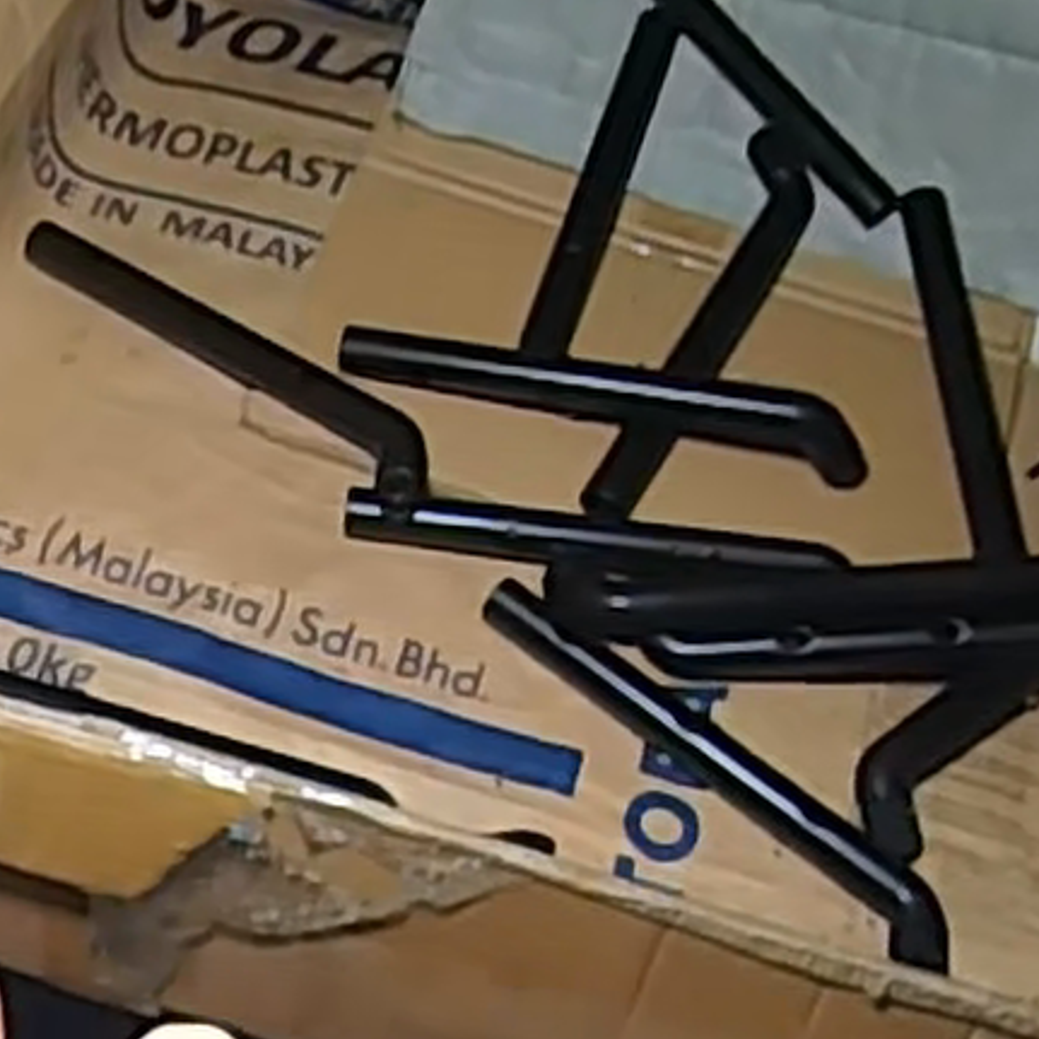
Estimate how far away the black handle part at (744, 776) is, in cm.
77.7
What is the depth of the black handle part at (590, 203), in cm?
92.6
